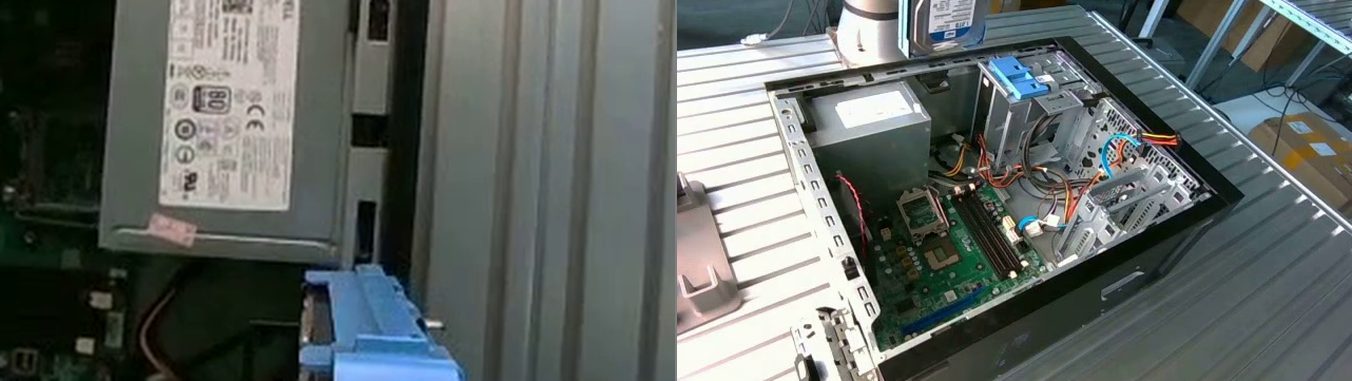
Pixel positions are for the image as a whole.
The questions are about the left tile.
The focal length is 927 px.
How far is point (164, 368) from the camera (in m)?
0.387
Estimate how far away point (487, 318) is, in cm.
46.6
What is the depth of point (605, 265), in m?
0.469
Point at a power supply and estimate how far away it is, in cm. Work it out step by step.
Pixel: (237, 83)
Endpoints: (114, 54), (350, 71)
Size in the image = √((350 − 114)² + (71 − 54)²) = 237 px
True size ≈ 7.7 cm
Depth = focal length × true size / size in the image = 927 × 7.7 / 237 = 30.1 cm
